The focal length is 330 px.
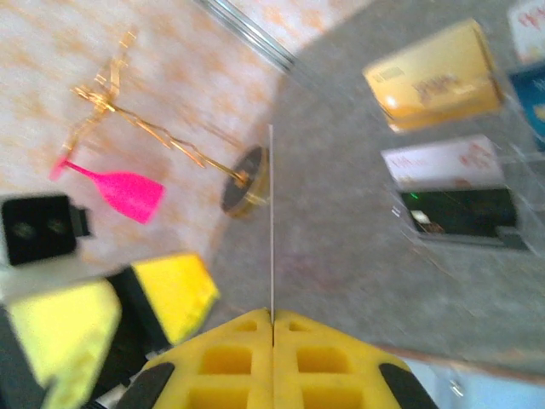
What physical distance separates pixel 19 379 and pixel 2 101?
0.62 meters

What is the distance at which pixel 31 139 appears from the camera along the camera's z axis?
58.9 centimetres

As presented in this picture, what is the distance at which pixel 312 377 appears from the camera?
0.195 feet

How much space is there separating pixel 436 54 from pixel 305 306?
0.928ft

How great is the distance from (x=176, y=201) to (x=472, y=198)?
0.61 m

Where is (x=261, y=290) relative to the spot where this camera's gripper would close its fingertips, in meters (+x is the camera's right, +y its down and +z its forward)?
(-0.020, 0.091, 0.377)

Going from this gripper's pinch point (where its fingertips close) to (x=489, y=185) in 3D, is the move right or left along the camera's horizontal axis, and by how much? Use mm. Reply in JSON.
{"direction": "right", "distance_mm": 142}

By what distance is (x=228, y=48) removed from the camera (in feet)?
2.60

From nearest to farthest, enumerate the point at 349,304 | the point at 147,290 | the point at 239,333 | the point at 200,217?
the point at 239,333, the point at 147,290, the point at 349,304, the point at 200,217

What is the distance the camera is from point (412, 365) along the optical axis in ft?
0.83

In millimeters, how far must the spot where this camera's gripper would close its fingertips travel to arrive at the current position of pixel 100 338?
84

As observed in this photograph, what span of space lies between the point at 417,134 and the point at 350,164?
0.10 metres

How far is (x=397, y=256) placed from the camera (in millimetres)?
312

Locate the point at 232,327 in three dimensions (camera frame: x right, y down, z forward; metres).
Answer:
(-0.011, 0.030, 0.080)

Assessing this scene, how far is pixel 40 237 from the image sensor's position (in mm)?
197

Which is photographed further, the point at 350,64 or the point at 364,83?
the point at 350,64

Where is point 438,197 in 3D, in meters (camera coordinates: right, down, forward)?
(0.124, -0.003, 0.252)

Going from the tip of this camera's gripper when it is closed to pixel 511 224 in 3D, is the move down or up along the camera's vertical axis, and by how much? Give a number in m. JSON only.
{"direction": "up", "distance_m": 0.020}

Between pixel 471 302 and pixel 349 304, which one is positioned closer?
pixel 471 302

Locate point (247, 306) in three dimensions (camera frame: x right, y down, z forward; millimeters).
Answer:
(-41, 151, 482)

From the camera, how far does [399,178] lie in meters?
0.28

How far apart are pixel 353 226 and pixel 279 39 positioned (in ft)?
2.01

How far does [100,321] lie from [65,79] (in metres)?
0.65

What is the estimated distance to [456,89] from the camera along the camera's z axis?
0.742 feet

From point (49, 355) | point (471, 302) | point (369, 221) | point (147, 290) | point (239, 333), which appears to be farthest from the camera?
point (369, 221)

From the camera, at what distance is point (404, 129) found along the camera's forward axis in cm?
27.4
